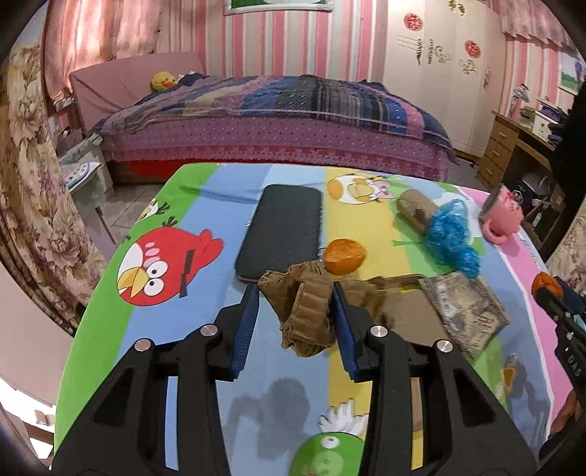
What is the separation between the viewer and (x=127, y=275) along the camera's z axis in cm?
20.4

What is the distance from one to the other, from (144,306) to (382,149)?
102.7 centimetres

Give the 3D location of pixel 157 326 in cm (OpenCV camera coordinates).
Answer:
(-12.4, 8.6, 16.8)

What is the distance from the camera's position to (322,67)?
2203 millimetres

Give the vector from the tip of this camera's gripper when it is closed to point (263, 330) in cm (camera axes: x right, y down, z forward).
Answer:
(-2.5, 4.7, 4.6)

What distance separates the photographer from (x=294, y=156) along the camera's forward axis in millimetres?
1011

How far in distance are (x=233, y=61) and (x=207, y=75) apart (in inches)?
15.07

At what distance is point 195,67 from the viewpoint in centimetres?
209.5

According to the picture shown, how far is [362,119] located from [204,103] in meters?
0.75

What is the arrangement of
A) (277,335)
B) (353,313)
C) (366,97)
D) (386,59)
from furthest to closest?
(386,59) > (366,97) > (277,335) > (353,313)

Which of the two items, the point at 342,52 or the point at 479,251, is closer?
the point at 479,251

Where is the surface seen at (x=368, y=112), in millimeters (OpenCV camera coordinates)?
(333, -528, 854)

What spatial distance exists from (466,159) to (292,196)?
9.294 ft

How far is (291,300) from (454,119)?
2.77 m

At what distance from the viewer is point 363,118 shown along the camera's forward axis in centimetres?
85.8

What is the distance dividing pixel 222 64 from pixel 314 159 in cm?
244.6

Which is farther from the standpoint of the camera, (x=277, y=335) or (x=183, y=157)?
(x=183, y=157)

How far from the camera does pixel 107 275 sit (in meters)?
0.20

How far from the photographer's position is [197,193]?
32.1 cm

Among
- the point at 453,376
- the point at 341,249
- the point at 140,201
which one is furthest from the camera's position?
the point at 140,201

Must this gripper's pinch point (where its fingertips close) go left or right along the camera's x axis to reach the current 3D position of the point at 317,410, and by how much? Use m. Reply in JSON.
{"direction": "right", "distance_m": 0.018}

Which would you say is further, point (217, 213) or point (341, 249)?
point (217, 213)

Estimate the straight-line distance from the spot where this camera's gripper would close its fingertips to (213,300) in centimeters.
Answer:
10.2

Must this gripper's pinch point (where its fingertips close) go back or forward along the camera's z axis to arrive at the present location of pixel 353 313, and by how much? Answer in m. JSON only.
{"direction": "back", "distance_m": 0.044}

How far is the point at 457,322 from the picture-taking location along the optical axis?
0.16m

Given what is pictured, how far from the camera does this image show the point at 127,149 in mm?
1034

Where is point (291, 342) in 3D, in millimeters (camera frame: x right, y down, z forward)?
(-1, 56, 106)
